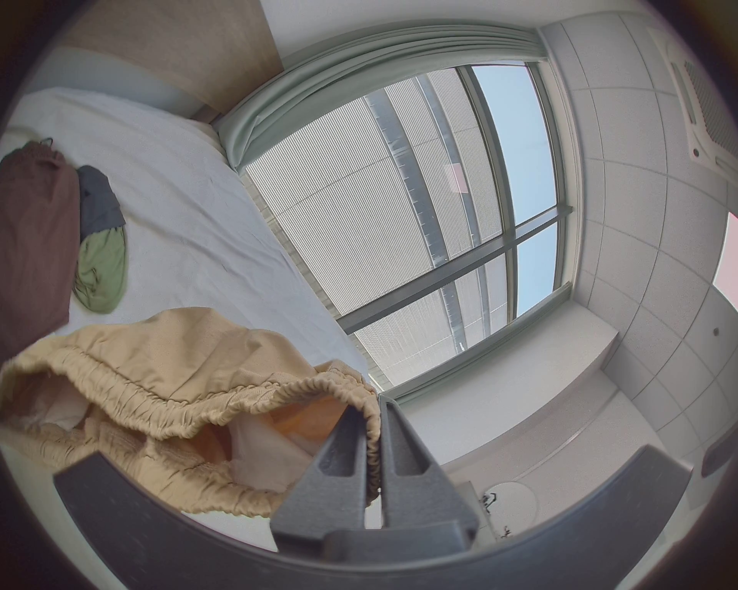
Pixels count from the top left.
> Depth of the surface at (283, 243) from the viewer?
1.196 metres
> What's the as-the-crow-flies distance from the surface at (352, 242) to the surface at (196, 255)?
0.996 metres
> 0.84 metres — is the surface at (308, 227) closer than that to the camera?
Nope
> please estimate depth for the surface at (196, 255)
0.412 metres
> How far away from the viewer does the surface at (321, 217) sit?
1.178 metres
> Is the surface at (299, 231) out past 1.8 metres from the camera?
Nope
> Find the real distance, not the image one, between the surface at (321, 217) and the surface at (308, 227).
0.102 metres
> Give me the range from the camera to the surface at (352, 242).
1.315 metres
